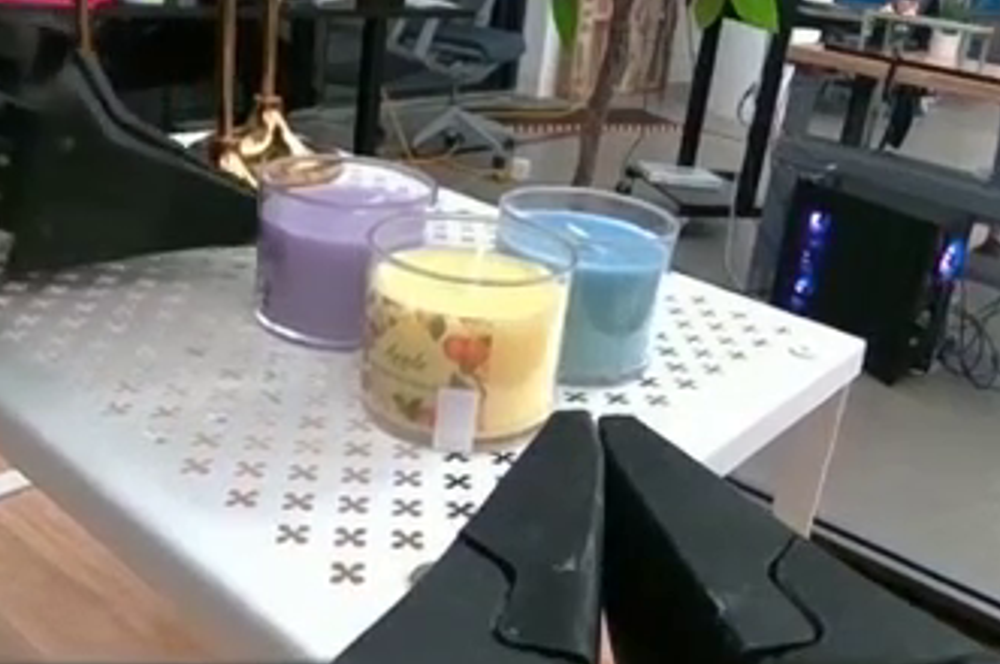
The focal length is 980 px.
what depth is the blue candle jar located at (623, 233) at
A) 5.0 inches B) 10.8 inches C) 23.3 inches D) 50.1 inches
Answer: B)
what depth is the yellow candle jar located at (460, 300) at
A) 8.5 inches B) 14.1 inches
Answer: A)
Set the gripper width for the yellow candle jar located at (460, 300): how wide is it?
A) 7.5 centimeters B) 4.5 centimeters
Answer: B)
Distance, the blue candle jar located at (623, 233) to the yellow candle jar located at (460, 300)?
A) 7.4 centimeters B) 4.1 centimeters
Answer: A)
